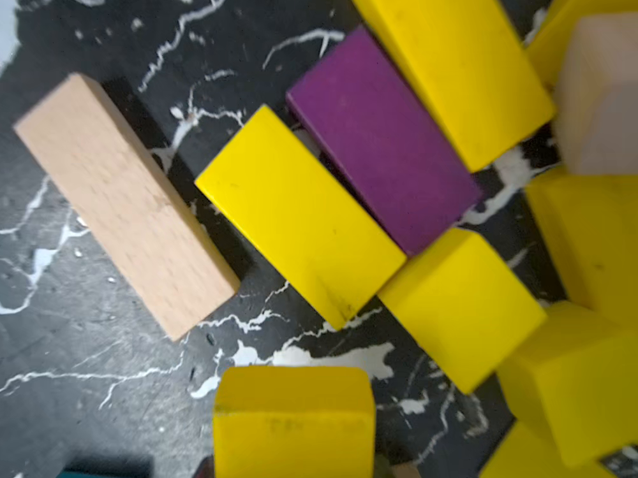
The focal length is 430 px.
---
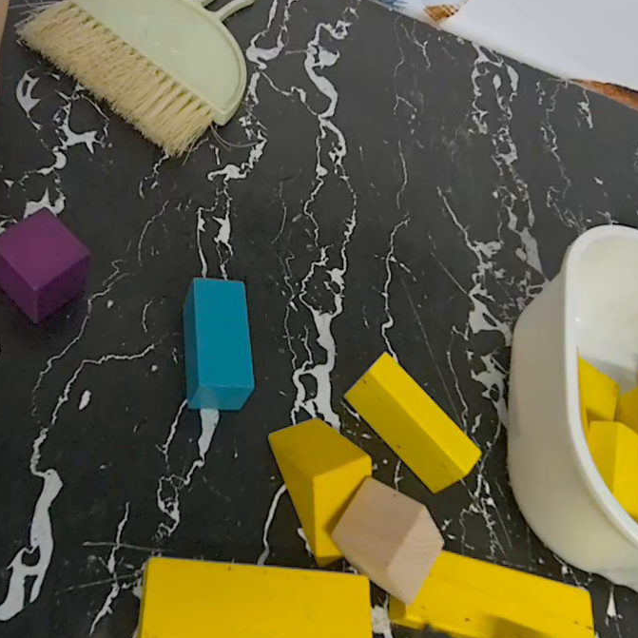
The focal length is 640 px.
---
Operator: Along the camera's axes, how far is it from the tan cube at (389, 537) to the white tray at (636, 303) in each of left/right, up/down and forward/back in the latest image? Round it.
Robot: 16 centimeters to the right, 9 centimeters up and 11 centimeters forward
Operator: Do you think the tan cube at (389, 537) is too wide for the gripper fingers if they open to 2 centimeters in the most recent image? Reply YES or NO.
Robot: YES
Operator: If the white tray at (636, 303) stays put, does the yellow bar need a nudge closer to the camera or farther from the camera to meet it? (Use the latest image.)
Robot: farther
